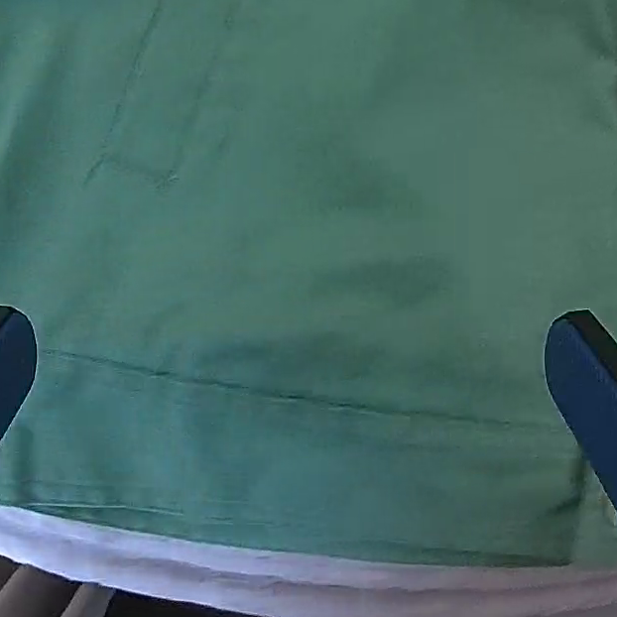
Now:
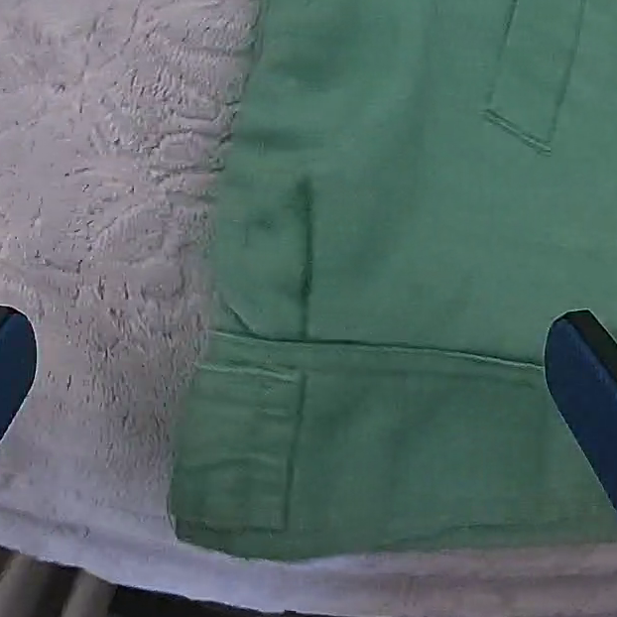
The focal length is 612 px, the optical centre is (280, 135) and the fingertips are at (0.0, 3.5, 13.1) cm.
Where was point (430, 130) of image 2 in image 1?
[40, 182]
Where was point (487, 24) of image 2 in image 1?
[111, 79]
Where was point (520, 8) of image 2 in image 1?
[147, 58]
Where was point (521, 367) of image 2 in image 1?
[137, 373]
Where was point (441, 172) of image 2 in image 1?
[56, 212]
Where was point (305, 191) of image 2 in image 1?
out of view
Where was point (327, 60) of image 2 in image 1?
out of view
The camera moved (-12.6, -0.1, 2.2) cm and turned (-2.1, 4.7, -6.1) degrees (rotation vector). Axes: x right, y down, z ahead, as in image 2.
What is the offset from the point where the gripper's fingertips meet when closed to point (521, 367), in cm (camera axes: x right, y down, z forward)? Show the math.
Match in image 1: (137, 373)
Lens distortion: too large to triangulate
Depth by eye ≈ 13.9 cm
Right of the camera ≈ 6.1 cm
Down from the camera ≈ 5.9 cm
Offset = (right, down, depth) - fingertips = (6.1, 5.9, 13.9) - (0.0, 3.5, 13.1) = (6.1, 2.4, 0.8) cm
Between the fingers? no
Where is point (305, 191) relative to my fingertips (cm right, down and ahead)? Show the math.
Match in image 1: out of view, so can't triangulate
Depth by eye ≈ 13.7 cm
Right of the camera = (x - centre x) * depth / focal length = (305 - 280) * 13.7 / 612 = 0.6 cm
Down from the camera = (y - centre y) * depth / focal length = (191 - 135) * 13.7 / 612 = 1.3 cm
Offset = (right, down, depth) - fingertips = (0.6, 1.3, 13.7) - (0.0, 3.5, 13.1) = (0.6, -2.2, 0.6) cm
Between the fingers? no
